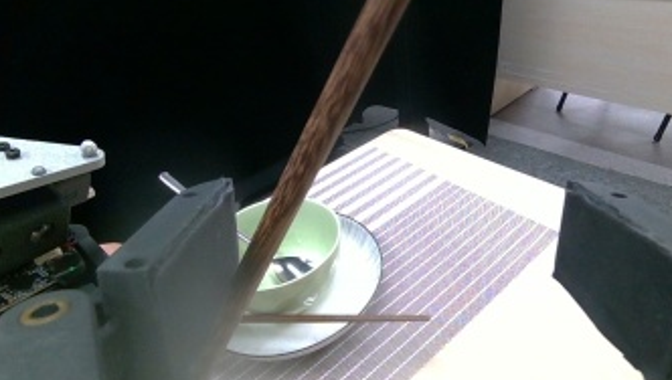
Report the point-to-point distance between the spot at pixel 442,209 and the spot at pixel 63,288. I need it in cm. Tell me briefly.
The distance is about 39.4 centimetres.
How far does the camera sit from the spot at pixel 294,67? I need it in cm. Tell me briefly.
I'd say 150.3 centimetres.
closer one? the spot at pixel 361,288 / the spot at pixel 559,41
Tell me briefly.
The spot at pixel 361,288 is closer.
